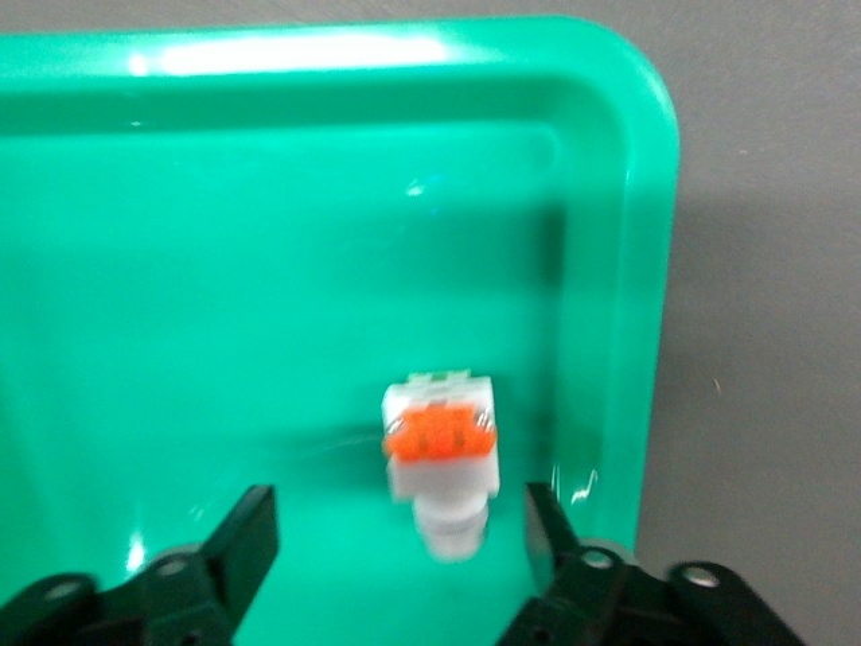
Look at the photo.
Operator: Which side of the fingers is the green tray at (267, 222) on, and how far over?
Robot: It's 5 centimeters left.
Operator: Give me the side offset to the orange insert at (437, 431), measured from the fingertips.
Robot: Something like 1 centimeter right.
